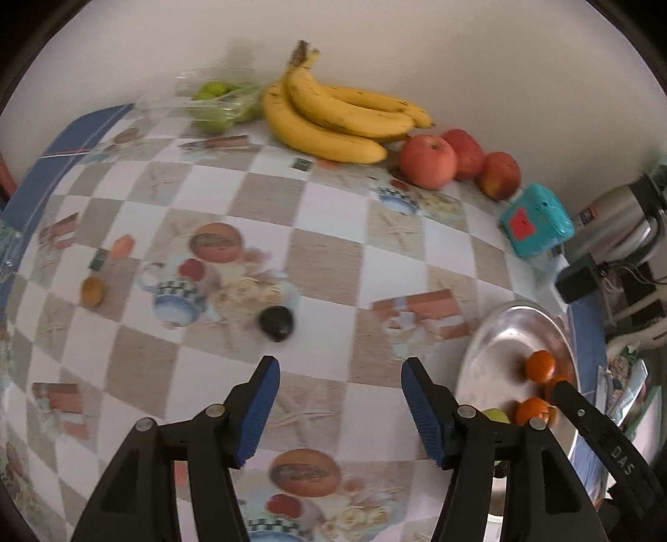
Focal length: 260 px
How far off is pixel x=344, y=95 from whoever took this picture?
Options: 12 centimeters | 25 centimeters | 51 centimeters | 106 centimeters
25 centimeters
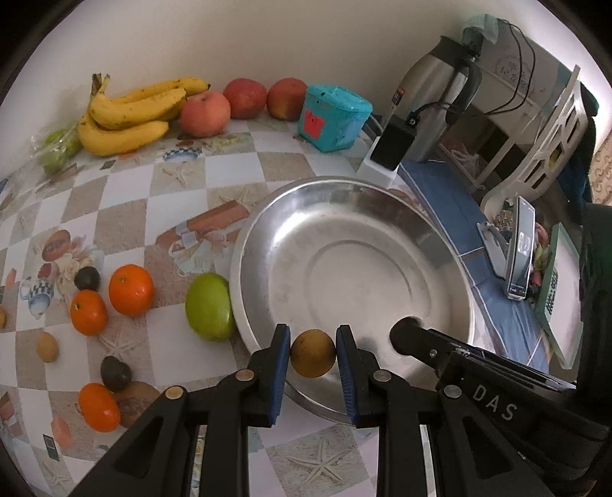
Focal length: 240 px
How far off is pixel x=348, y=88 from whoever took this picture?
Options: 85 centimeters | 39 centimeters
39 centimeters
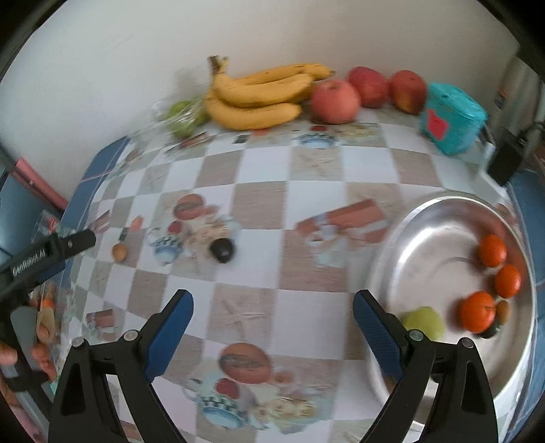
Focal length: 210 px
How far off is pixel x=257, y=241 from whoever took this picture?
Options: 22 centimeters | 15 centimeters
22 centimeters
